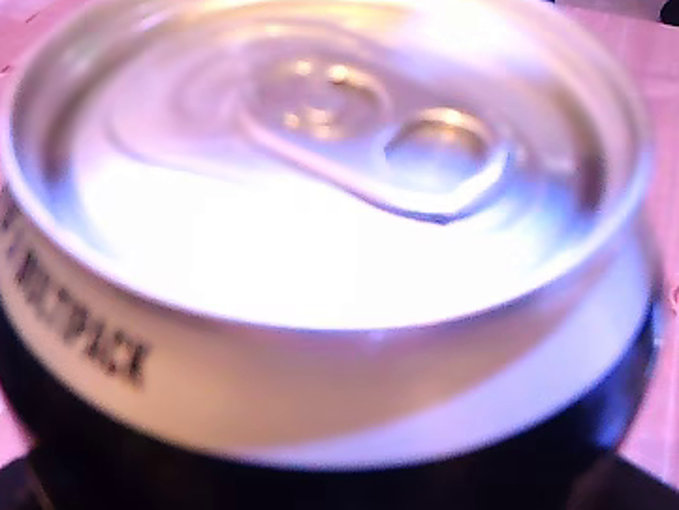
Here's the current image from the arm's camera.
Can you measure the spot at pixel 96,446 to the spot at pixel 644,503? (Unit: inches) roughly 2.7 in
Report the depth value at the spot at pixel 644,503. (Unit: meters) The camera is 0.101 m from the spot at pixel 644,503.
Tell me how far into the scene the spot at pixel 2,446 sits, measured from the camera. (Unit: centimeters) 30.5 cm, roughly.
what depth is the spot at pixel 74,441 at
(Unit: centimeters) The camera is 6.2 cm from the spot at pixel 74,441.
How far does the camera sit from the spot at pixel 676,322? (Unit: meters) The camera is 0.375 m from the spot at pixel 676,322.
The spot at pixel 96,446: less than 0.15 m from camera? Yes
